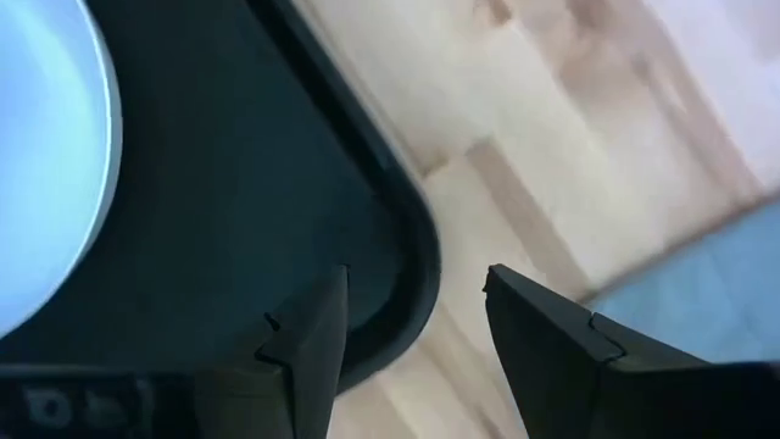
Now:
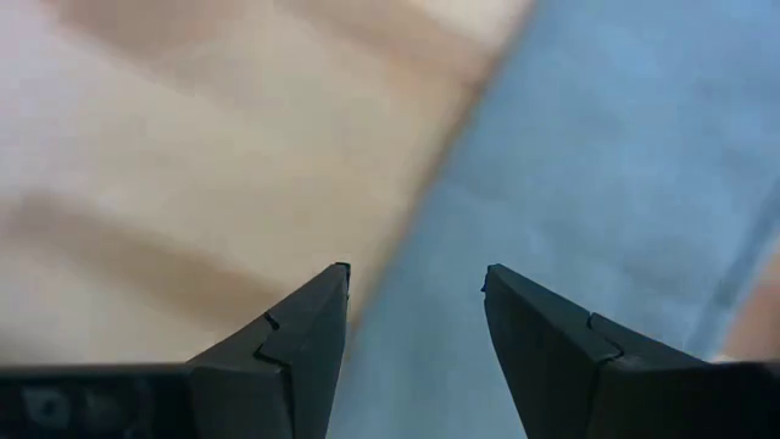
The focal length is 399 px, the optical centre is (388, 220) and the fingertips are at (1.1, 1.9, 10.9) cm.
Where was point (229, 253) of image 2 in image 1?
[559, 219]
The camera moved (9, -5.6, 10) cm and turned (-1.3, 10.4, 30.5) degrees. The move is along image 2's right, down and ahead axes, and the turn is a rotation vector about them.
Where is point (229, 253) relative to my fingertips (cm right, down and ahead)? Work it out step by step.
Same point in image 1: (559, 219)
Lens distortion: small
Without the rotation = (559, 219) rotated by (1.3, -10.4, -30.5) degrees = (457, 147)
Shift in x = 457 - 229 = 228 px
Pixels from centre = 457 - 388 = 69 px
Depth = (focal length * move right - pixels from centre * move ahead) / shift = (399 * 9 - 69 * 10) / 228 = (3591 - 690) / 228 = 2901 / 228 = 12.7 cm
Right of the camera = (x - centre x) * depth / focal length = (229 - 388) * 12.7 / 399 = -5.1 cm
Down from the camera = (y - centre y) * depth / focal length = (253 - 220) * 12.7 / 399 = 1.1 cm
From the fingertips = (right, down, depth) - fingertips = (-5.1, 1.1, 12.7) - (1.1, 1.9, 10.9) = (-6.2, -0.8, 1.8) cm
Between the fingers? no
